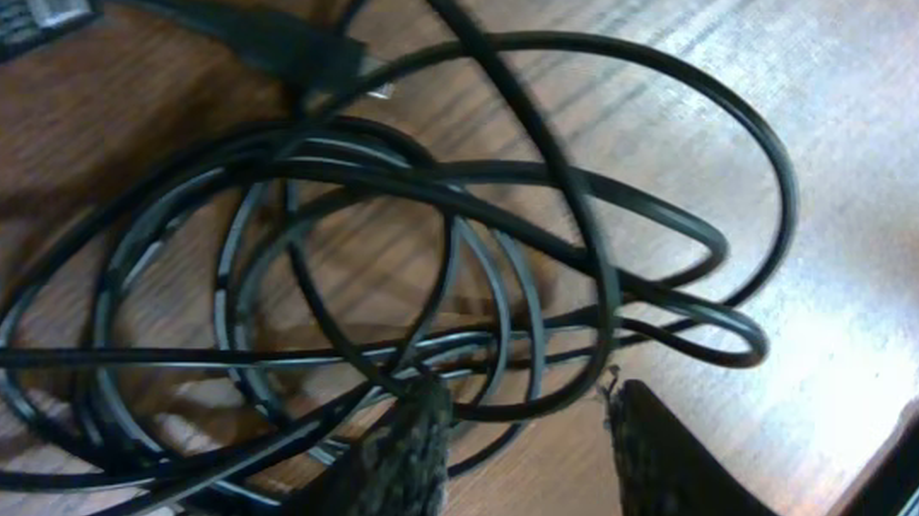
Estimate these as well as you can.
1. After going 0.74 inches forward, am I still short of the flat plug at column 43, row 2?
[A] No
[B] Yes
B
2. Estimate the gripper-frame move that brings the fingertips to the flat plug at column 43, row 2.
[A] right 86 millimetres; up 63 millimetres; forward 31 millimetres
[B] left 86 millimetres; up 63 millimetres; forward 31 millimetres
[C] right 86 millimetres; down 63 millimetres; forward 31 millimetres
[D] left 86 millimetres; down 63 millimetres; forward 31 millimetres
B
